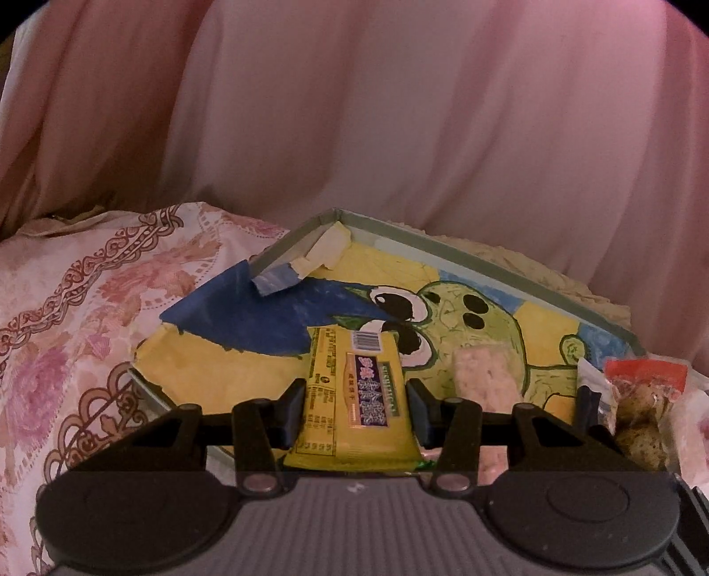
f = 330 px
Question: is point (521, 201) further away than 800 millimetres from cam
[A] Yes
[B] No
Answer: B

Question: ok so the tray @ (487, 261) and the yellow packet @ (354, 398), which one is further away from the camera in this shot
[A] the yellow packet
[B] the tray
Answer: B

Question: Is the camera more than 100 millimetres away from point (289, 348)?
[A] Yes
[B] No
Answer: A

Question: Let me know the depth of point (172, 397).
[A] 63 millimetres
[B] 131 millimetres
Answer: B

